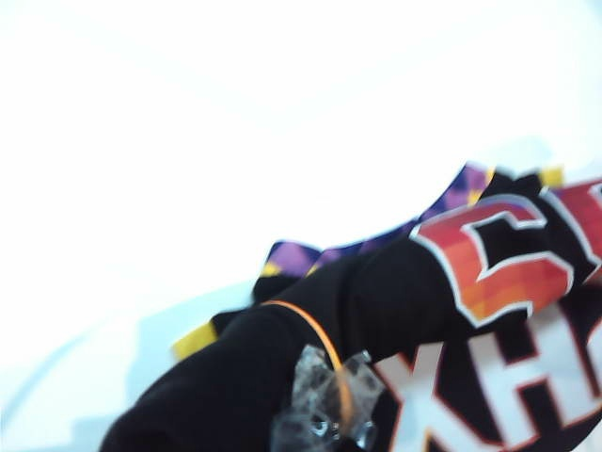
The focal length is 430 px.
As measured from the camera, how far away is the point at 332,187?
0.847 feet

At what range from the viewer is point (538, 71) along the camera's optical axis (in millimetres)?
397

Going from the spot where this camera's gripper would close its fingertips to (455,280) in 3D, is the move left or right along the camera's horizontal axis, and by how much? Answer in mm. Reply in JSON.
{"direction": "right", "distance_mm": 70}

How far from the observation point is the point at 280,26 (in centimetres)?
28.6

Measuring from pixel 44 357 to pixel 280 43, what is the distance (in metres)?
0.222

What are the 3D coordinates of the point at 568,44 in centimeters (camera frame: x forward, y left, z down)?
(43.8, -26.5, -18.7)

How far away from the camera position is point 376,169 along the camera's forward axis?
27.7cm

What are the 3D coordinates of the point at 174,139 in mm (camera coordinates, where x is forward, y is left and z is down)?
(228, 72, -46)

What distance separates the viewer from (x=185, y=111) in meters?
0.236

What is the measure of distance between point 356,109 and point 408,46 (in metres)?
0.088

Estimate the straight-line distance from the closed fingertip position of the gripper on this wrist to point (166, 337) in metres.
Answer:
0.113

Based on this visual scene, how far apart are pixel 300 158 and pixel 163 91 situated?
3.32 inches

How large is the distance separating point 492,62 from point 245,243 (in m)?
0.285

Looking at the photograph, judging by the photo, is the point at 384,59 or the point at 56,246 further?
the point at 384,59

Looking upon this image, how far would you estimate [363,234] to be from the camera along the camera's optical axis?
0.255 m

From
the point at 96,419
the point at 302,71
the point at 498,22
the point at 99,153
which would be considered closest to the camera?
the point at 96,419

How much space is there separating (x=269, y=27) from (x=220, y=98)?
7.0 centimetres

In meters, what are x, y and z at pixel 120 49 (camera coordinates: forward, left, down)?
(0.233, 0.102, -0.097)

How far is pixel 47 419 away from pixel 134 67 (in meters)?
0.175

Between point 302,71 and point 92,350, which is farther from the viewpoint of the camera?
point 302,71

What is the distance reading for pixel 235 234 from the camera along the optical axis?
22.3 cm

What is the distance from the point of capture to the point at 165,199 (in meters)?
0.214

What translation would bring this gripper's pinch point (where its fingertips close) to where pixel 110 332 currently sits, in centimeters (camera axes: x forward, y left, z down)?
(9.0, 7.6, 0.8)

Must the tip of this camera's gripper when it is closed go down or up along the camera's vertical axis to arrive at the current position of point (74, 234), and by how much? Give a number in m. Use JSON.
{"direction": "up", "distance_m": 0.035}

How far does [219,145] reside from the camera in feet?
0.778

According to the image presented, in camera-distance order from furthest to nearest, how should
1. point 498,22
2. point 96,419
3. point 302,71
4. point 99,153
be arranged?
1. point 498,22
2. point 302,71
3. point 99,153
4. point 96,419

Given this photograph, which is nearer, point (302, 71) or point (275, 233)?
point (275, 233)
